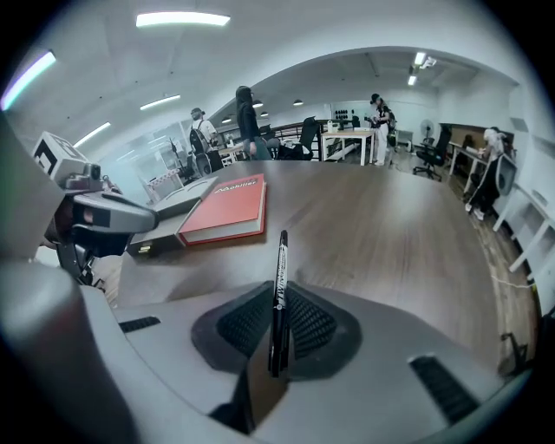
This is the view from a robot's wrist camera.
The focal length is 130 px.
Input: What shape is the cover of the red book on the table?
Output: The cover of the red book is rectangular.
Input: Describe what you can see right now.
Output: My gripper is holding a dark pen over a wooden table with a red book on it, and there are several people, desks and office chairs in the room behind.
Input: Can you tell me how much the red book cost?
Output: I can't tell its price from this.
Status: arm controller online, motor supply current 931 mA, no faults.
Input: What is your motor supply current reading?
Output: My motor supply current is 931 mA.
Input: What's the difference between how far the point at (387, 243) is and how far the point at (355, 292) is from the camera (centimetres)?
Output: 3.9 centimetres.
